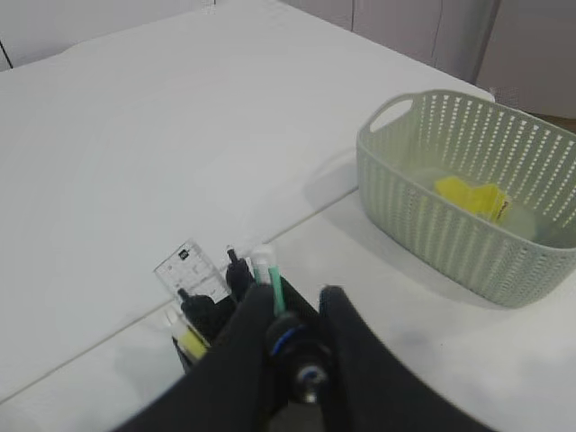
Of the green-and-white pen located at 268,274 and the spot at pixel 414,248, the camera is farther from the spot at pixel 414,248.
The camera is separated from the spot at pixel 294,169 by 52 cm.
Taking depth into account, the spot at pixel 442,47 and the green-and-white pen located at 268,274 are 144 cm apart.
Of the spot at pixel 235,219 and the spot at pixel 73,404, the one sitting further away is the spot at pixel 235,219.
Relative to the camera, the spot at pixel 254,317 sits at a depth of 10 cm.
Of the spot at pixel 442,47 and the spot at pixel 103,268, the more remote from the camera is the spot at pixel 442,47.
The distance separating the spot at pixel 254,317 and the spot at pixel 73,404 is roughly 30 cm.
